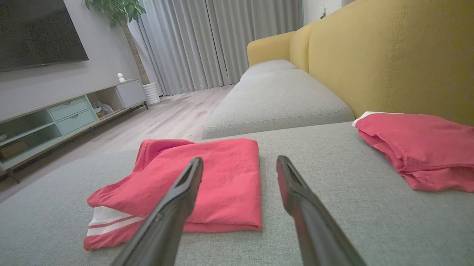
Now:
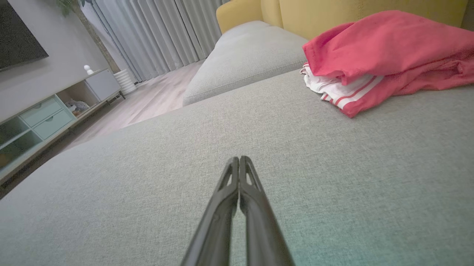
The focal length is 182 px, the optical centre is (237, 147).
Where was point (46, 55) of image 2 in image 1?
[87, 58]
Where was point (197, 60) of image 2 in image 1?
[222, 85]
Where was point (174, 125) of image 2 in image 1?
hidden
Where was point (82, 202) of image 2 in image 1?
[87, 231]
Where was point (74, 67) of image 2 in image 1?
[108, 73]
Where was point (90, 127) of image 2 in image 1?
[110, 130]
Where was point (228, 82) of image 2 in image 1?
[249, 121]
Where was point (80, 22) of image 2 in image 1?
[123, 35]
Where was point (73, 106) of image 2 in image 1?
[99, 108]
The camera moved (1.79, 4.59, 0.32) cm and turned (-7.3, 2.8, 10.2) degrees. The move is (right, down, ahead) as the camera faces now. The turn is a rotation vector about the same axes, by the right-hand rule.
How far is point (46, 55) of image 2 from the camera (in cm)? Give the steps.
Match in image 1: (87, 58)
Lens distortion: too large to triangulate
Estimated depth ~ 203.1 cm
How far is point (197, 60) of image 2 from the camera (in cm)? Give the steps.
Match in image 1: (222, 85)
Lens distortion: small
With the camera's turn undone = (222, 85) rotated by (7.3, -2.8, -10.2) degrees = (198, 62)
Shift in y = 62 - 60 = 2 px, too small to triangulate
Estimated depth ~ 345.1 cm
